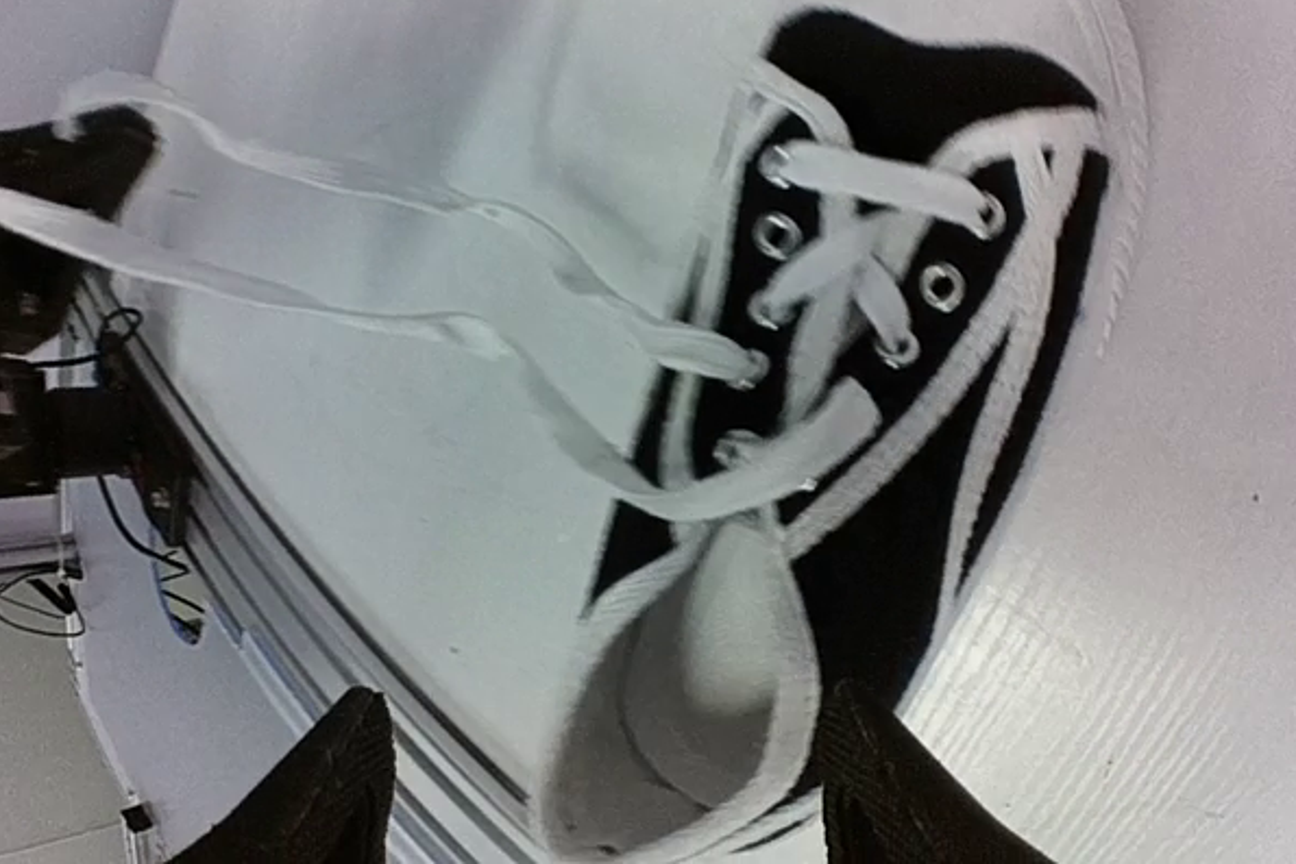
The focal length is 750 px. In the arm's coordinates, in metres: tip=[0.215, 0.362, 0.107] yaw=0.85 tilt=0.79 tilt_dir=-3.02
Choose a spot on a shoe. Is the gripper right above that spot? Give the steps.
Shoe: pixel (915, 244)
Going straight down, the gripper lands at: (768, 624)
Error right in the picture ≈ 0.024 m
Error up in the picture ≈ 0.070 m
Picture right, in the arm's axes = (cos(yaw), sin(yaw)) = (cos(0.85), sin(0.85)) = (0.660, 0.751)
Picture up, in the arm's axes = (-sin(yaw), cos(yaw)) = (-0.751, 0.660)
Move = error right × picture right + error up × picture up = 0.024 × (0.660, 0.751) + 0.070 × (-0.751, 0.660) = (-0.037, 0.064) m
Target = tip + move = (0.215, 0.362) + (-0.037, 0.064) = (0.178, 0.426) m
Distance to move = √((-0.037)² + 0.064²) = 0.074 m
Lined up (within 0.02 m)? 0.074 ≥ 0.02, so no
